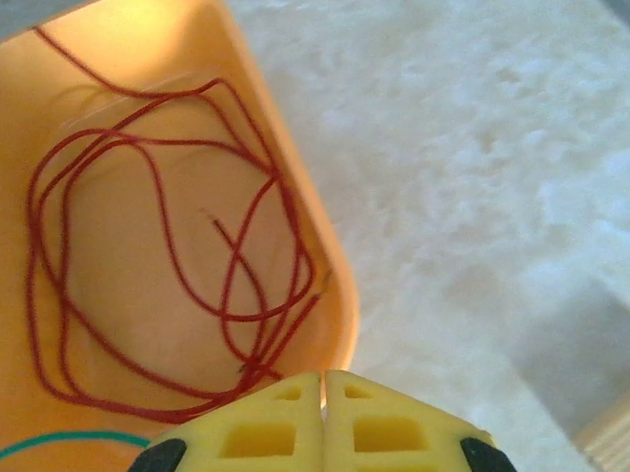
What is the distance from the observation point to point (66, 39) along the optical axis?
0.24m

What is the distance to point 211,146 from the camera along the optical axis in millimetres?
264

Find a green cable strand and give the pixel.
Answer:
(56, 438)

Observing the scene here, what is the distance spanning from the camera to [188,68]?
27.7cm

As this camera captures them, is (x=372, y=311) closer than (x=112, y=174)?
Yes

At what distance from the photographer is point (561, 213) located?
8.82 inches

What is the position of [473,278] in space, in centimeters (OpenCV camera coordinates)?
(8.2, 2.2, 21.9)

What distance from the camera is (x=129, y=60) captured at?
0.26 m

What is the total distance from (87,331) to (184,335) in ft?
0.18

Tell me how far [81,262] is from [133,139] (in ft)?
0.26

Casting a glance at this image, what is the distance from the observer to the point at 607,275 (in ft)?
0.69

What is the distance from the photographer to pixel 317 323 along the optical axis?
8.63 inches

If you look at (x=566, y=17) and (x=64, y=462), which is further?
(x=566, y=17)

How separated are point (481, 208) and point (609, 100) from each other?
102 mm

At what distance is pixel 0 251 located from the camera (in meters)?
0.21

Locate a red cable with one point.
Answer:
[165,239]

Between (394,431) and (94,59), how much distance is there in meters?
0.27

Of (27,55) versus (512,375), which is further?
(27,55)

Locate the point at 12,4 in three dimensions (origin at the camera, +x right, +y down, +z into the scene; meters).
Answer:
(-0.243, -0.185, 0.337)

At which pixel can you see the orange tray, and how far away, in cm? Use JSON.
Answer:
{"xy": [343, 293], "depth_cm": 16.0}
